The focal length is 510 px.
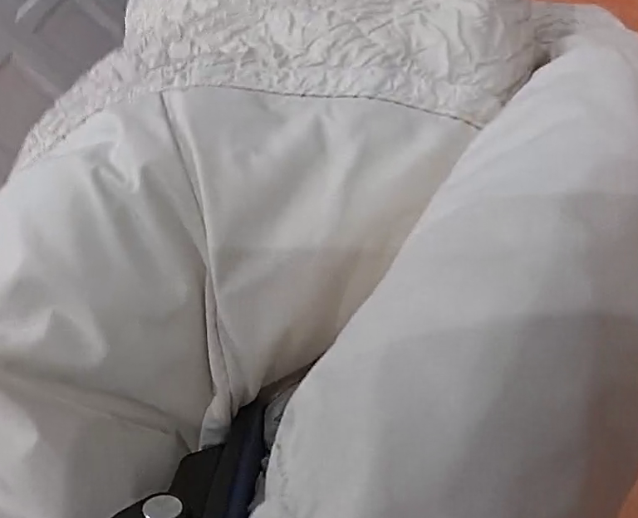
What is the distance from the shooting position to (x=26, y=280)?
0.093 meters

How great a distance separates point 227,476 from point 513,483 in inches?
1.96

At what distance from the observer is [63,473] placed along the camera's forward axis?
0.084m

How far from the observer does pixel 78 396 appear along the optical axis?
0.303 ft

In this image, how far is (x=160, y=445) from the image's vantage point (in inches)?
3.78

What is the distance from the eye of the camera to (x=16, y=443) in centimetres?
8.4

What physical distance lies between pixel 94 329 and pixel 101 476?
0.096 feet

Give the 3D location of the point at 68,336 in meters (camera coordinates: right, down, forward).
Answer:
(-0.049, 0.015, 0.091)

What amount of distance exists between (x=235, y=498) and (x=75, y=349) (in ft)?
0.140

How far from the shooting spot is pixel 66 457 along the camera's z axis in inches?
3.36

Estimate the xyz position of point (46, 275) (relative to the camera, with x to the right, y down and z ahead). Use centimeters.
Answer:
(-5.5, 0.3, 9.3)

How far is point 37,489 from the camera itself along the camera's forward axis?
0.266ft

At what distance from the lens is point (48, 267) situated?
0.093 meters

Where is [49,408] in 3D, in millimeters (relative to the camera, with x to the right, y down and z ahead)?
(-54, 29, 89)

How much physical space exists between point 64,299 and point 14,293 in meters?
0.013

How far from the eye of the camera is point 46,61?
52.21 inches
